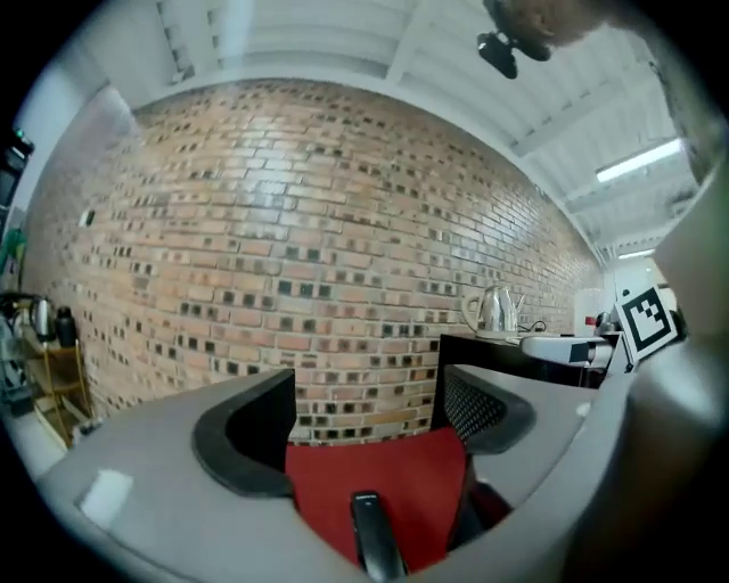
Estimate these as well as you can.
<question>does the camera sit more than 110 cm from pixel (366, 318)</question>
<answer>No</answer>
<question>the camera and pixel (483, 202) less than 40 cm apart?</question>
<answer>No</answer>
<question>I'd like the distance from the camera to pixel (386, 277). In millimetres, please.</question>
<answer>Pixel (386, 277) sits about 641 mm away.</answer>
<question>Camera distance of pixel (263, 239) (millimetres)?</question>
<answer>Roughly 539 mm from the viewpoint.</answer>
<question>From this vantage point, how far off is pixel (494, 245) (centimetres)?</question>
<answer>About 83.1 cm from the camera.</answer>
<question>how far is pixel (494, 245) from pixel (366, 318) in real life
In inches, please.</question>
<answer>Somewhere around 33.1 in.</answer>
